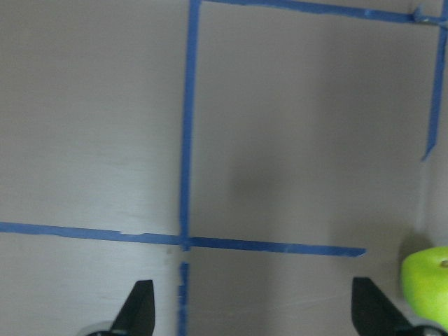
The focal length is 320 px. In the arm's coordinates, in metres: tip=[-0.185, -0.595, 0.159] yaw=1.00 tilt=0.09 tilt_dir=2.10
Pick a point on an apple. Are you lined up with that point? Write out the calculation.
Apple: at (425, 267)
Going straight down, the gripper lands at: (232, 221)
Error right in the image ≈ 0.170 m
Error up in the image ≈ -0.037 m
Image right, in the arm's axes = (cos(yaw), sin(yaw)) = (cos(1.00), sin(1.00)) = (0.540, 0.841)
Image up, in the arm's axes = (-sin(yaw), cos(yaw)) = (-0.841, 0.540)
Move = error right * image right + error up * image up = 0.170 * (0.540, 0.841) + (-0.037) * (-0.841, 0.540) = (0.123, 0.123) m
Target = tip + move = (-0.185, -0.595) + (0.123, 0.123) = (-0.062, -0.472) m
Length of the move = sqrt(0.123^2 + 0.123^2) = 0.174 m
Lined up (within 0.02 m)? 0.174 >= 0.02, so no
